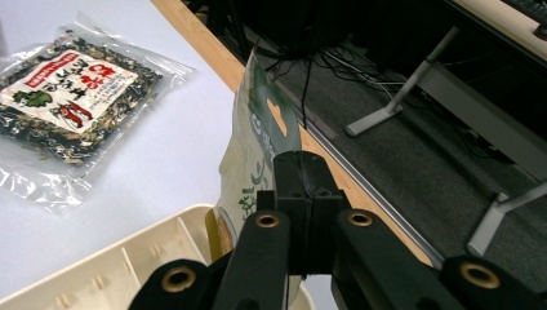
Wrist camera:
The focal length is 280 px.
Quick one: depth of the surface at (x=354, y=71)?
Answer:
1.89 m.
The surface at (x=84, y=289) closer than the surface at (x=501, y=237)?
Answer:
Yes.
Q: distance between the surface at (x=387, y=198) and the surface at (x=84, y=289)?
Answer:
1.31 m.
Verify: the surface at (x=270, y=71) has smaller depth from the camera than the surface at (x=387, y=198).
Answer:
No.
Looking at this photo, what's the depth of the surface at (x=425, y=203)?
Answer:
1.38 m.
